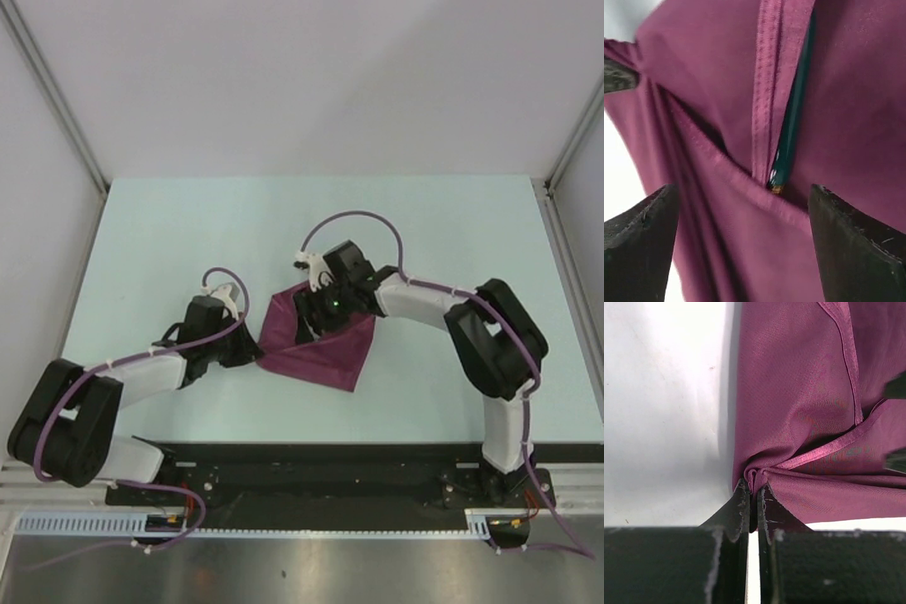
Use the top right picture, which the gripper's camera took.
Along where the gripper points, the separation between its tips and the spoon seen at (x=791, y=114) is 31mm.
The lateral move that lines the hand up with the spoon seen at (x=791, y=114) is 22mm to the right.
